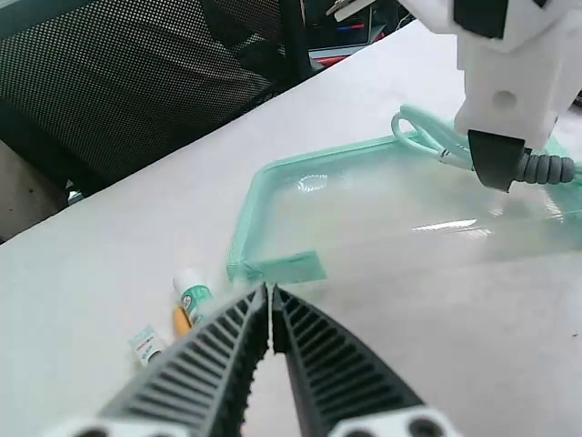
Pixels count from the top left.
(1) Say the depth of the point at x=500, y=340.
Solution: around 0.191 m
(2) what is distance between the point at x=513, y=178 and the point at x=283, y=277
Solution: around 0.136 m
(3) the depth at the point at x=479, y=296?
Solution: around 0.211 m
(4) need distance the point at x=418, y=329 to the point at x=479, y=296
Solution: around 0.036 m
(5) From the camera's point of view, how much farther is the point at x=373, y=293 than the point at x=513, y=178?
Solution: around 0.038 m
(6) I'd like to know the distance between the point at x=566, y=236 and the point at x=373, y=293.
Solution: around 0.106 m
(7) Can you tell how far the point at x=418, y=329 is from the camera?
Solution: around 0.208 m
